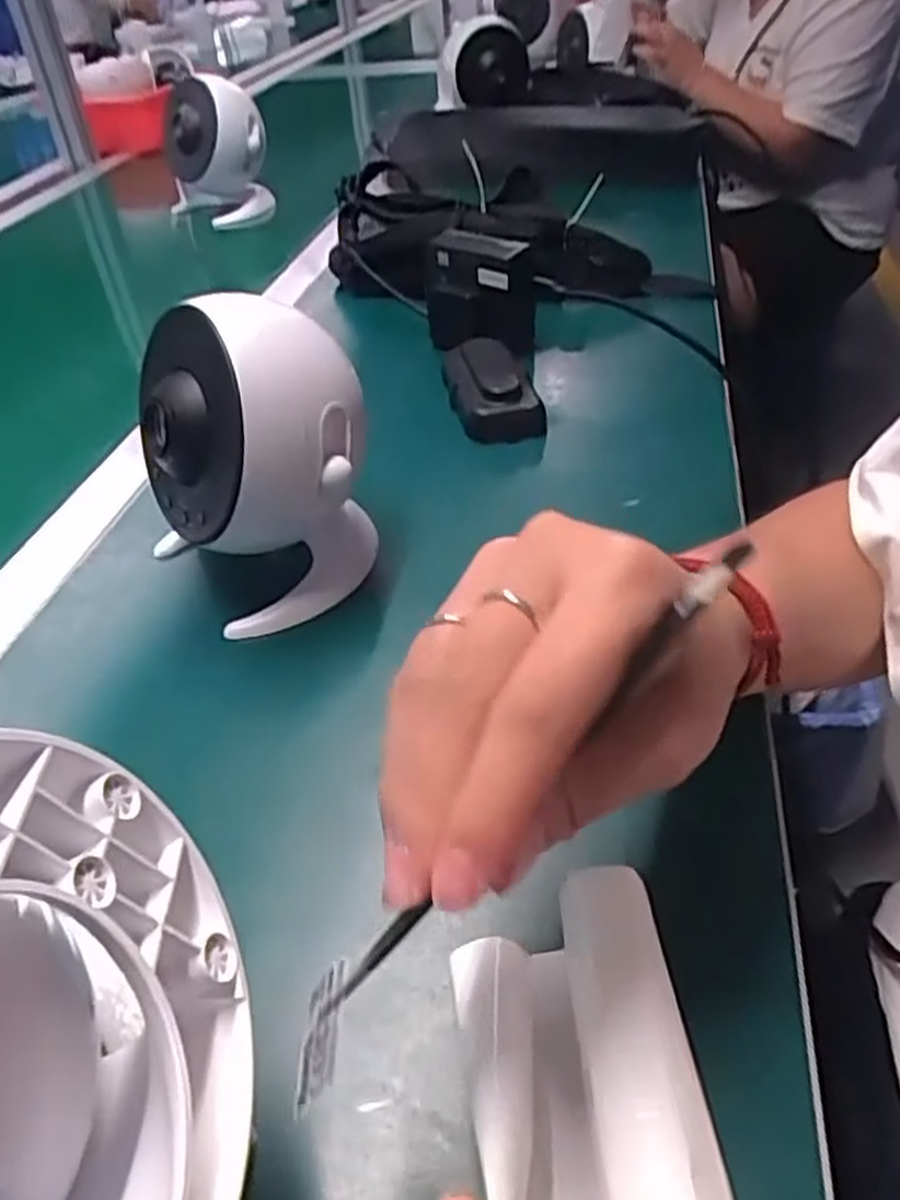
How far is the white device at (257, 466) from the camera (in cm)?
40.6
